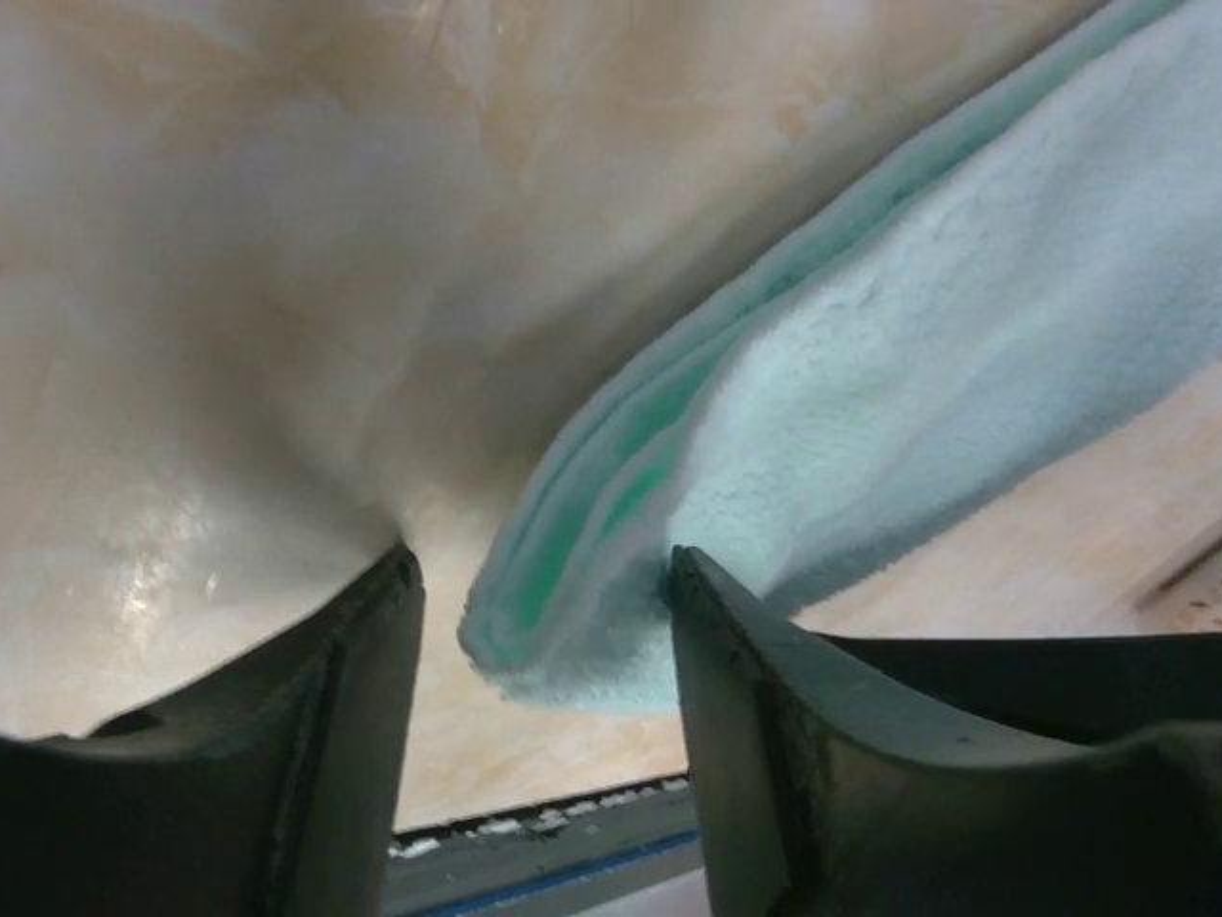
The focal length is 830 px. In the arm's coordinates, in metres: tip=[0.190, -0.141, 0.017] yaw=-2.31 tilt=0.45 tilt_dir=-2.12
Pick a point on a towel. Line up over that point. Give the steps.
Towel: at (1083, 243)
Spot straight below the gripper: (542, 565)
Error right in the picture ≈ 0.108 m
Error up in the picture ≈ 0.042 m
Picture right, in the arm's axes = (cos(yaw), sin(yaw)) = (cos(-2.31), sin(-2.31)) = (-0.674, -0.739)
Picture up, in the arm's axes = (-sin(yaw), cos(yaw)) = (0.739, -0.674)
Move = error right × picture right + error up × picture up = 0.108 × (-0.674, -0.739) + 0.042 × (0.739, -0.674) = (-0.042, -0.108) m
New position = tip + move = (0.190, -0.141) + (-0.042, -0.108) = (0.148, -0.249) m
Length of the move = √((-0.042)² + (-0.108)²) = 0.116 m
Lined up already (within 0.02 m)? 0.116 ≥ 0.02, so no
